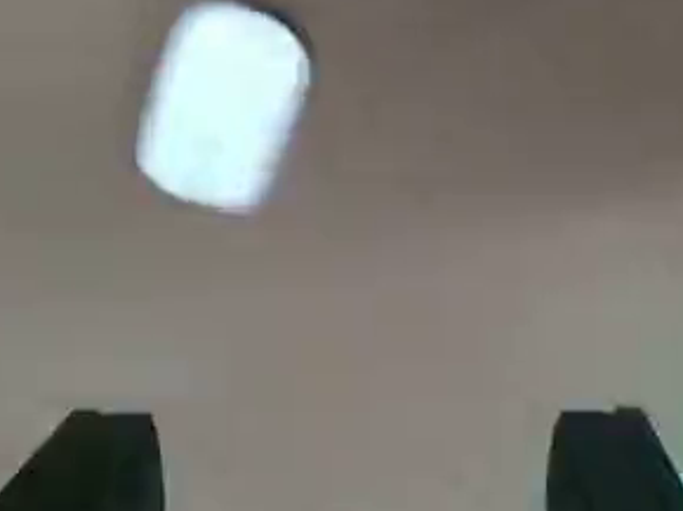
Determine whether the white oval mouse is narrower than 4 centimeters.
(1) Yes
(2) No
Answer: 2
distance from camera to the white oval mouse?
(1) 40 centimeters
(2) 83 centimeters
Answer: 1
